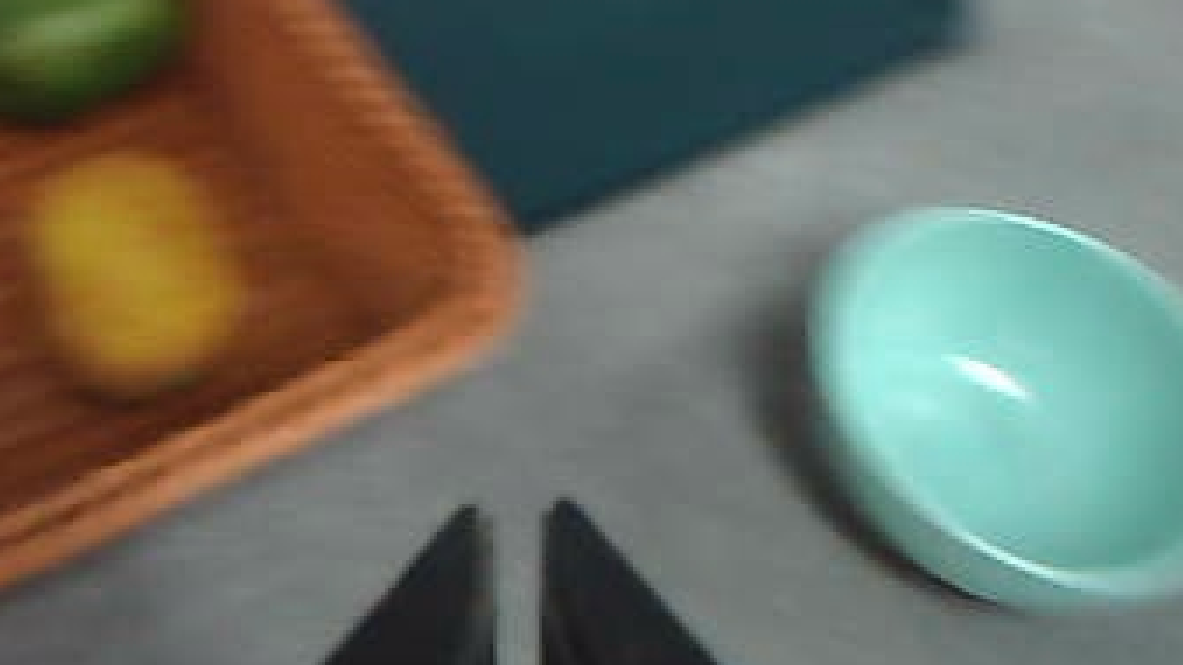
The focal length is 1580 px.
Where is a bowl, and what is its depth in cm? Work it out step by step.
Pixel: (1048, 428)
Opposite edges: (1009, 216), (1075, 606)
Apparent span = sqrt((1075 - 1009)^2 + (606 - 216)^2) = 396 px
True span ≈ 11.6 cm
Distance from the camera = focal length * true span / apparent span = 1580 * 11.6 / 396 = 46.3 cm
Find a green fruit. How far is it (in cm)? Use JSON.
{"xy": [68, 12], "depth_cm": 47.4}
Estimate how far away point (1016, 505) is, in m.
0.47
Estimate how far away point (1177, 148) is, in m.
0.59
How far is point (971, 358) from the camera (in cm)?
49.3
